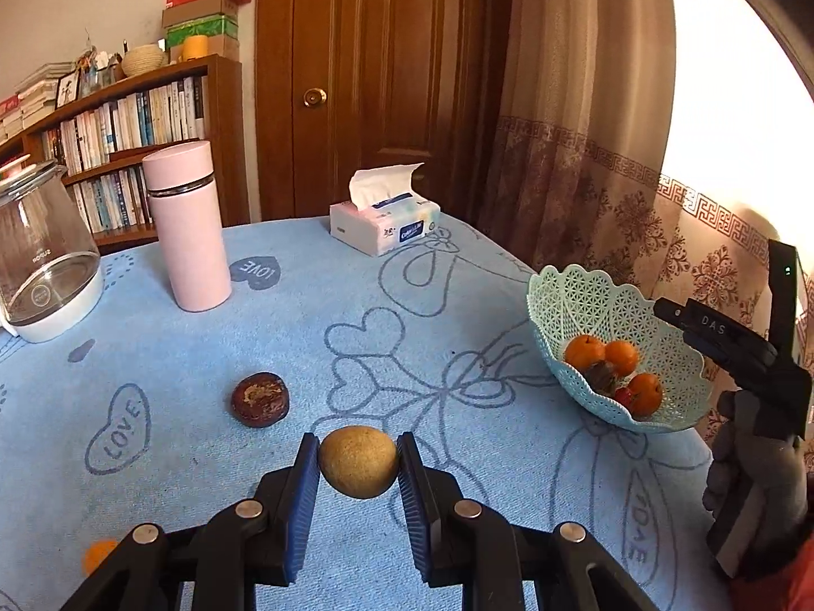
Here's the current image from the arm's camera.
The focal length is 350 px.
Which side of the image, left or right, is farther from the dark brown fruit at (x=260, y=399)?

right

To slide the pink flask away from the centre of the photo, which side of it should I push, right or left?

right

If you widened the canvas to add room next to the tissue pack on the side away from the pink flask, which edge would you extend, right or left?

right

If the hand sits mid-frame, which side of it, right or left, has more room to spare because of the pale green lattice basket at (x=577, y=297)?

left

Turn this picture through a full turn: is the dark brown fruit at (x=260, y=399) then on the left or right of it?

left

